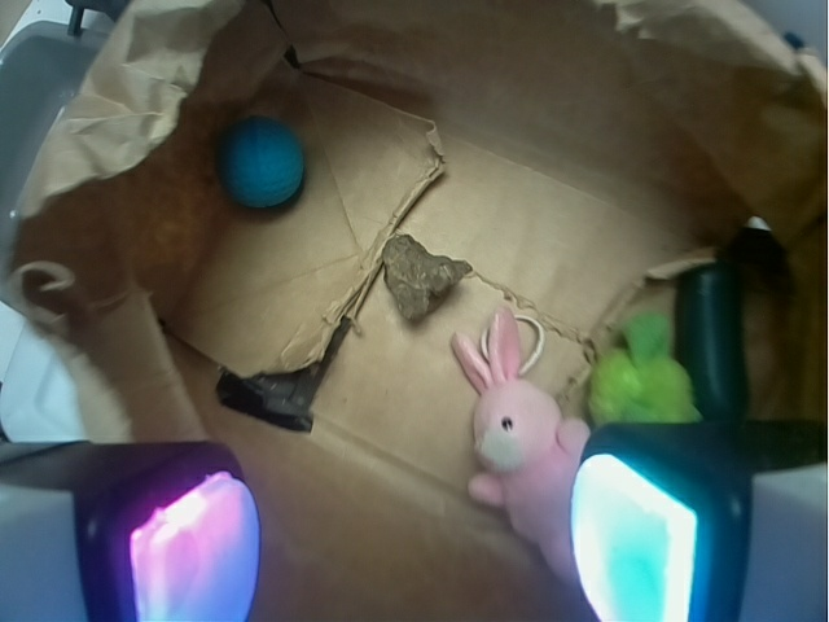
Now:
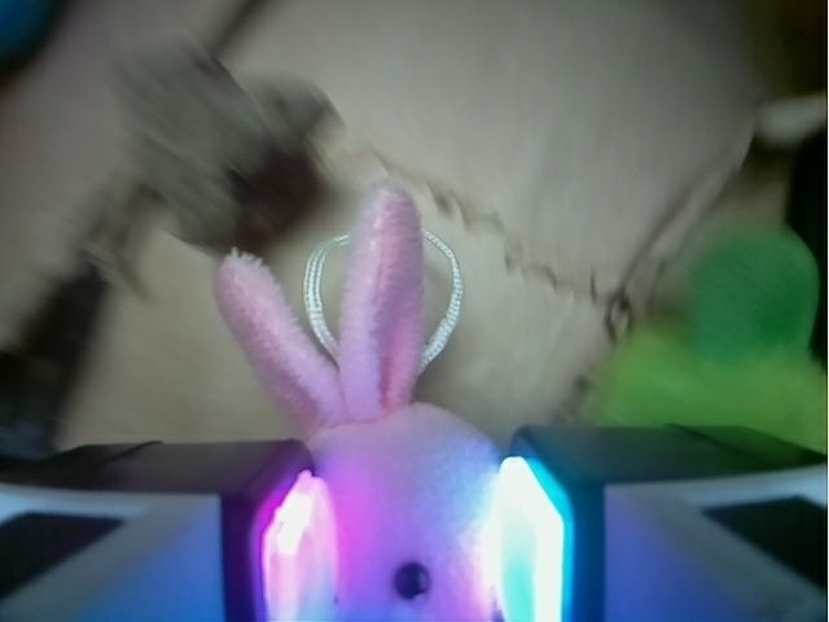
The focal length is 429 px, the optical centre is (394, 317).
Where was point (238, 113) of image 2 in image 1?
[439, 273]
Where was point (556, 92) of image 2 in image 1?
[561, 245]
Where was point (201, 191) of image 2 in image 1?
[419, 299]
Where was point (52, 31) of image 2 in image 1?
[306, 196]
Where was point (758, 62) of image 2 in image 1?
[669, 223]
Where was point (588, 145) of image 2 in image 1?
[576, 270]
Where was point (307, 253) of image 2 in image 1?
[444, 318]
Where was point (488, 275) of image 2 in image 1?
[528, 331]
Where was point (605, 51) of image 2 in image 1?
[586, 223]
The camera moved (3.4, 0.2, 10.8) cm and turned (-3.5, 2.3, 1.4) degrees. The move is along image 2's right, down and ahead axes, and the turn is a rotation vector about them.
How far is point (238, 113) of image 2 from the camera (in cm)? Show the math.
Same point in image 1: (439, 273)
Lens distortion: small
Corrected for the turn = (439, 273) rotated by (3.5, -2.3, -1.4) degrees = (421, 246)
Parallax in x = 421 - 238 = 183 px
Pixels from centre = 421 - 394 = 27 px
Depth = (focal length * move right - pixels from centre * move ahead) / parallax = (429 * 3.4 - 27 * 10.8) / 183 = (1458.6 - 291.6) / 183 = 1167 / 183 = 6.4 cm
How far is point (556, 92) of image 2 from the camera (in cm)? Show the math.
Same point in image 1: (561, 245)
Lens distortion: small
Corrected for the turn = (561, 245) rotated by (3.5, -2.3, -1.4) degrees = (541, 215)
Parallax in y = 215 - 92 = 123 px
Pixels from centre = 215 - 317 = -102 px
Depth = (focal length * move down - pixels from centre * move ahead) / parallax = (429 * 0.2 - (-102) * 10.8) / 123 = (85.8 - (-1101.6)) / 123 = 1187.4 / 123 = 9.7 cm
